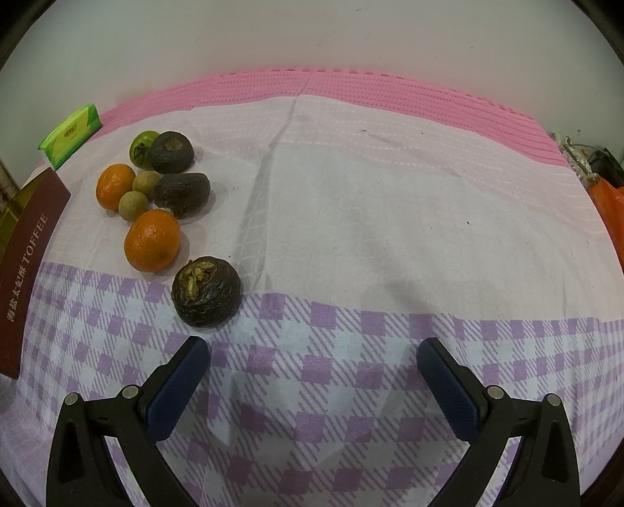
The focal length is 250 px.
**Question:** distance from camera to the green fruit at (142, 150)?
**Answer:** About 17.0 cm.

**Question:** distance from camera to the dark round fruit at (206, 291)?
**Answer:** About 10.7 cm.

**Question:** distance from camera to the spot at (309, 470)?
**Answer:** About 7.6 cm.

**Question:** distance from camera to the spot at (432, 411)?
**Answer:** About 9.0 cm.

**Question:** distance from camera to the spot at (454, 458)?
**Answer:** About 7.4 cm.

